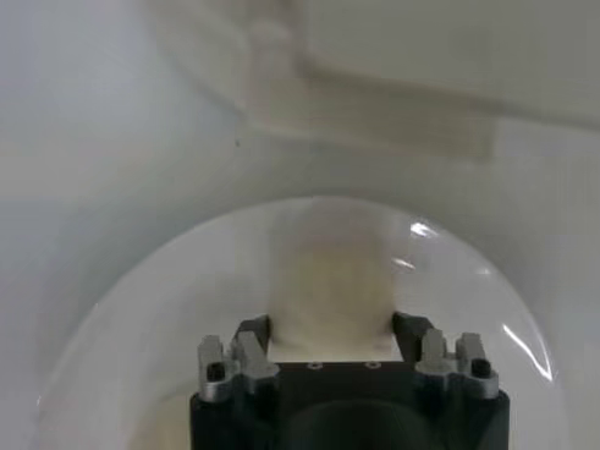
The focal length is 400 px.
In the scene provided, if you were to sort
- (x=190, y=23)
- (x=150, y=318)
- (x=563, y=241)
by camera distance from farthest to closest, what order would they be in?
(x=563, y=241)
(x=190, y=23)
(x=150, y=318)

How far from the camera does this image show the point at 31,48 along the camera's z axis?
23.7 cm

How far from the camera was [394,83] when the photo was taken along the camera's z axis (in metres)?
0.264

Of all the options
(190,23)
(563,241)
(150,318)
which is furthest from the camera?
(563,241)

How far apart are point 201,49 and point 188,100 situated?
1.29 inches

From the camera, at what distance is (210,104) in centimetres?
24.8

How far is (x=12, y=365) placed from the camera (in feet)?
0.746

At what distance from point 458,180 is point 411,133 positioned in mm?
45

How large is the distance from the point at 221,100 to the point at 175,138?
36 millimetres

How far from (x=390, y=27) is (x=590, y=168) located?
0.577 feet

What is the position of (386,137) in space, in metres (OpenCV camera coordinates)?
(0.057, -0.057, 0.262)

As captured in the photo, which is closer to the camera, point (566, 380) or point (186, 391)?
point (186, 391)

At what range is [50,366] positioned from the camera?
230mm

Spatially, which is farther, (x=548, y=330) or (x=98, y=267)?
(x=548, y=330)

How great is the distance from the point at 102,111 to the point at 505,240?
27.0 cm

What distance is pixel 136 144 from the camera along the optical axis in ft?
0.793

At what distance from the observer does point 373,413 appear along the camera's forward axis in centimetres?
12.9

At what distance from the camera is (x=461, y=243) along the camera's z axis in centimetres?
24.5

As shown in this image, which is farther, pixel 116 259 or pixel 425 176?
pixel 425 176

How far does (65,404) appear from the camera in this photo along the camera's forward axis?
21.0 centimetres

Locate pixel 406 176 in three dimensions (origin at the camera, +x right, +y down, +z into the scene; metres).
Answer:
(0.070, -0.032, 0.263)

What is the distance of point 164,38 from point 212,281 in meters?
0.149

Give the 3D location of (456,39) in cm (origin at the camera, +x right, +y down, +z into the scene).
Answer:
(10.7, -12.6, 27.1)
